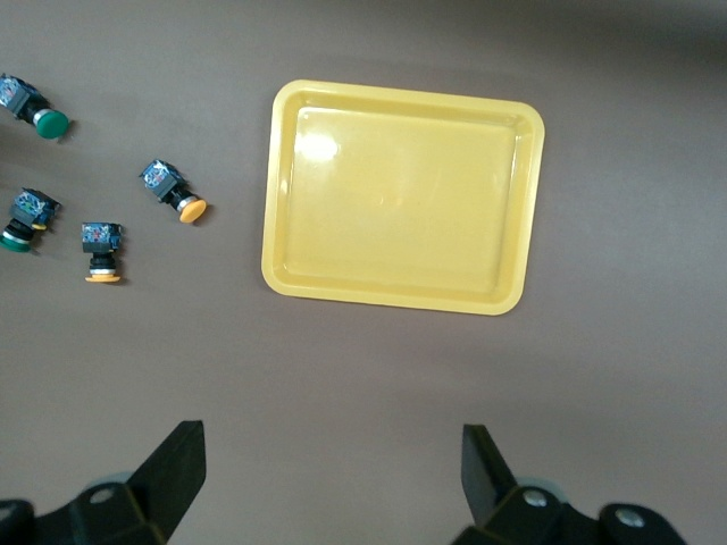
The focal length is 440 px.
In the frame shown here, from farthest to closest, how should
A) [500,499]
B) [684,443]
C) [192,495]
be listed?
[684,443] > [192,495] > [500,499]

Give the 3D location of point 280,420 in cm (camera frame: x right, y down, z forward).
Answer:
(-12.0, 20.3, 60.8)

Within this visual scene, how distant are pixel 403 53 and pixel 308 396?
46.7 centimetres

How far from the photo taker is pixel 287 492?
2.038 feet

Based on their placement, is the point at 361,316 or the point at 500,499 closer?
the point at 500,499

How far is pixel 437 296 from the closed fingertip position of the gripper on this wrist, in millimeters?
427

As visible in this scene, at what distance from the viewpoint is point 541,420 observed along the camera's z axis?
1.992ft

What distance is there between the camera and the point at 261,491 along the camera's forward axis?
2.037 ft

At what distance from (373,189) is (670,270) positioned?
412 millimetres

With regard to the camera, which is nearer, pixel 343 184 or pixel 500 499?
pixel 500 499

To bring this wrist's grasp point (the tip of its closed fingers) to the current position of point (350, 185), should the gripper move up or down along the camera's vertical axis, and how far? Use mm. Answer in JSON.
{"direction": "up", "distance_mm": 174}

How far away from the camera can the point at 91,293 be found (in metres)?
0.589

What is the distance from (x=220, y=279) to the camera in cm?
58.7

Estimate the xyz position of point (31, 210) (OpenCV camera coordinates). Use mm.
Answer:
(-421, -80, 547)

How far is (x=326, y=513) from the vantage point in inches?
24.58

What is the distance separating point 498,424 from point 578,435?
0.379ft

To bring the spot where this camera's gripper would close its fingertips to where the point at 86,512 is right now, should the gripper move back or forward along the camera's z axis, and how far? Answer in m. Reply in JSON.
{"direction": "back", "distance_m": 0.064}

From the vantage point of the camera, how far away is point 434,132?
0.561 m

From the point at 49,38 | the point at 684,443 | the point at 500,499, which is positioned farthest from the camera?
the point at 684,443

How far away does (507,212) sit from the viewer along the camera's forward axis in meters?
0.573

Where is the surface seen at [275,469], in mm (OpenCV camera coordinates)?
(-128, 276, 617)

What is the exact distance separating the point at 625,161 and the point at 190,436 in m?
0.612

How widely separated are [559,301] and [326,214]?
33.2 cm

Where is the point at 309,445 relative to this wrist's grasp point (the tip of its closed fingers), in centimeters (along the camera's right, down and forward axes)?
(-6.9, 18.0, 44.9)

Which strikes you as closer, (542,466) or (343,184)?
(343,184)

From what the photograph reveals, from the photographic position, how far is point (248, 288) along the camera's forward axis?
58.8 centimetres

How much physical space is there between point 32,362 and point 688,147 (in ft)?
3.030
